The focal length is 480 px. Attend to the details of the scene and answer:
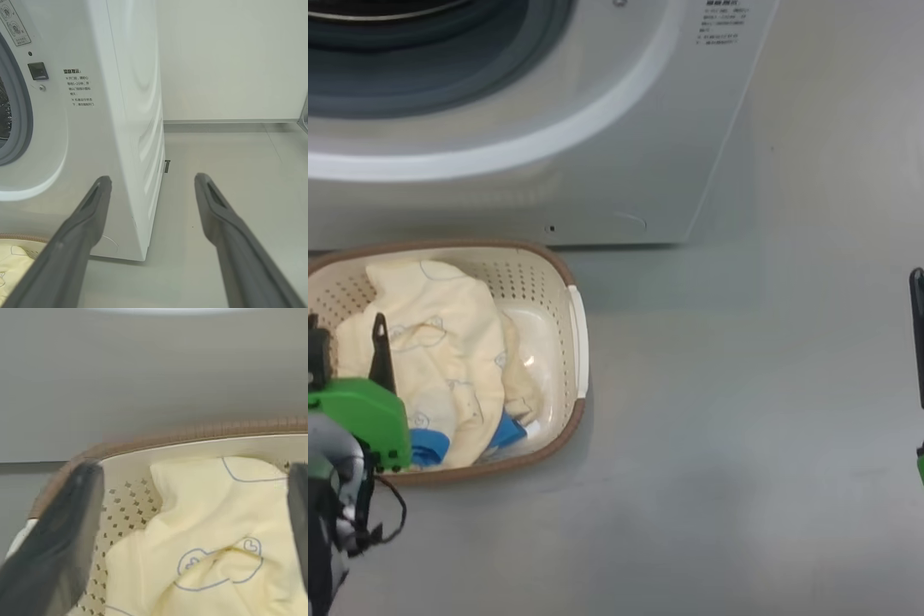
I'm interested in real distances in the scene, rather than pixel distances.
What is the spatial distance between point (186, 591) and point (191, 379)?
5.61 inches

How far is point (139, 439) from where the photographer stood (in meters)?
0.34

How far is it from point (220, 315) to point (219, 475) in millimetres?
117

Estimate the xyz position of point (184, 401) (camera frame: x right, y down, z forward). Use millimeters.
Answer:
(23, -45, 356)

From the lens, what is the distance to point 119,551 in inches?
13.97

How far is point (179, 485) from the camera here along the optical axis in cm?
34.4

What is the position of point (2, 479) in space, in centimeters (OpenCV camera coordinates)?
(-15.2, 1.6, 50.5)

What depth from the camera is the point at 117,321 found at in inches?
11.08

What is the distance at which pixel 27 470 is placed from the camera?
0.50m

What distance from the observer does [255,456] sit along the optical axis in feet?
1.14

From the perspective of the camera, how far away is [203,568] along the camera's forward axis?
32.8cm

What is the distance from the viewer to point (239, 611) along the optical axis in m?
0.32

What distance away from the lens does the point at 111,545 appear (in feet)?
1.18

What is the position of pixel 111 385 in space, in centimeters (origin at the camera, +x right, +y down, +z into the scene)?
(-3.0, -5.5, 34.5)
